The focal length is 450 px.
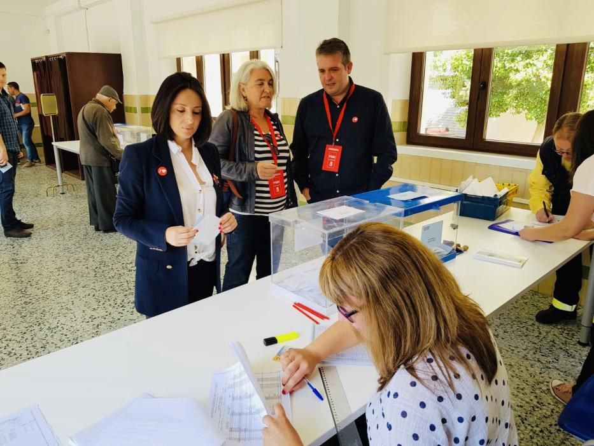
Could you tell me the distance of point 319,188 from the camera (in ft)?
8.77

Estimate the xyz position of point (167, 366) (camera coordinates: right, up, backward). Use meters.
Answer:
(-0.34, -0.38, -1.20)

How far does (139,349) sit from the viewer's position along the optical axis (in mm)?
1274

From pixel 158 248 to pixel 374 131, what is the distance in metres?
1.47

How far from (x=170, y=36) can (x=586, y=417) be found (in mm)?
6046

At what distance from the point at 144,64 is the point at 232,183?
16.9 feet

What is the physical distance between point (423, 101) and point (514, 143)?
827mm

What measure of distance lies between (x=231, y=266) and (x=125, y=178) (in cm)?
93

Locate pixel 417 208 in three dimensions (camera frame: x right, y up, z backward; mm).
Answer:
(483, 57, -1796)

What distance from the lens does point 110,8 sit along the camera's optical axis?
693 cm

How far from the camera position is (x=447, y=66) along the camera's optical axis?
3488mm

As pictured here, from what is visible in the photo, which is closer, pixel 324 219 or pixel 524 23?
pixel 324 219

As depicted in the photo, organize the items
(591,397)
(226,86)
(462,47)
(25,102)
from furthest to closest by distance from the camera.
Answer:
(25,102), (226,86), (462,47), (591,397)

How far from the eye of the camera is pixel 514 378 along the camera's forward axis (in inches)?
89.5

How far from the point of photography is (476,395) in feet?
2.51

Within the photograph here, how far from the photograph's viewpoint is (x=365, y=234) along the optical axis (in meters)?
0.84

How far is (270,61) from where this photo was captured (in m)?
5.03

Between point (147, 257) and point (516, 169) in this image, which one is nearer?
point (147, 257)

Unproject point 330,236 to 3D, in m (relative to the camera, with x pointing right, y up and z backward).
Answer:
(0.11, -0.05, -1.56)

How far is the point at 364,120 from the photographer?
2527 millimetres

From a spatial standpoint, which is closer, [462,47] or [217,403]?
[217,403]

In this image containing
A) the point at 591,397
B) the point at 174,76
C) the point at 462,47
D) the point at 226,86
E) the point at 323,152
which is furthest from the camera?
the point at 226,86

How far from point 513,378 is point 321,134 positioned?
5.41ft
